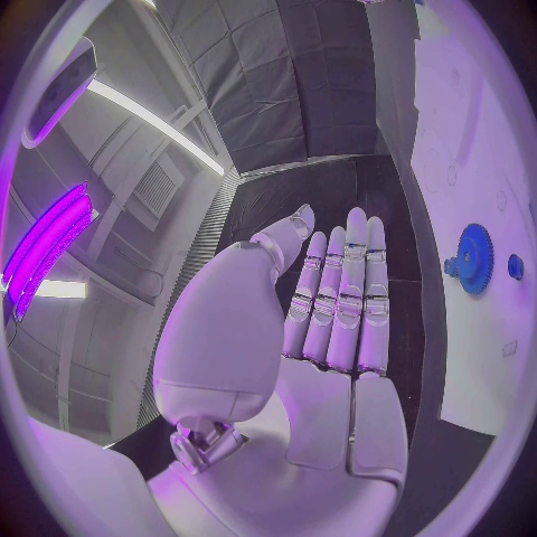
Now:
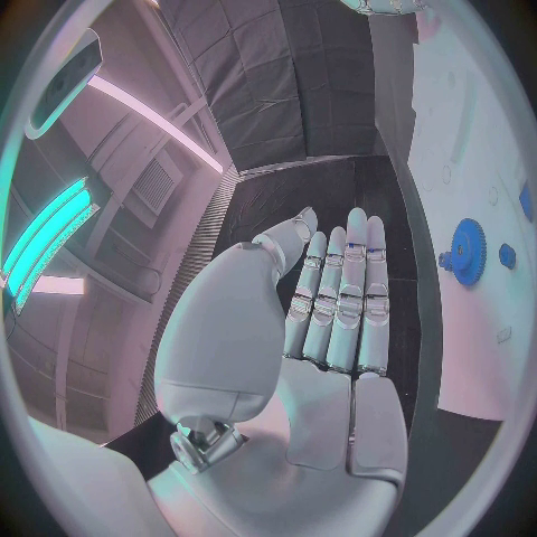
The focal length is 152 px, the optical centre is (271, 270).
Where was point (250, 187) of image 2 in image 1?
[250, 189]
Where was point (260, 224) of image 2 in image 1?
[260, 226]
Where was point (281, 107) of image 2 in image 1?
[281, 108]
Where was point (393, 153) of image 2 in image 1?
[395, 153]
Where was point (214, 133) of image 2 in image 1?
[215, 135]
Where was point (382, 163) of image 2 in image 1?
[383, 163]
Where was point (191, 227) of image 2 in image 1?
[193, 230]
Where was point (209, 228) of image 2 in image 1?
[211, 231]
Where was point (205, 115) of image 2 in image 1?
[205, 118]
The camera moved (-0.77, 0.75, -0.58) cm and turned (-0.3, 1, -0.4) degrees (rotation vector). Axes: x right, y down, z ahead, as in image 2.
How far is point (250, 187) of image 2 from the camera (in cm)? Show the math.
Match in image 1: (250, 189)
Lens distortion: too large to triangulate
Depth by eye ≈ 138.9 cm
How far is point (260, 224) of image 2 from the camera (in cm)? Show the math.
Match in image 1: (260, 226)
Lens distortion: too large to triangulate
Depth by eye ≈ 114.0 cm
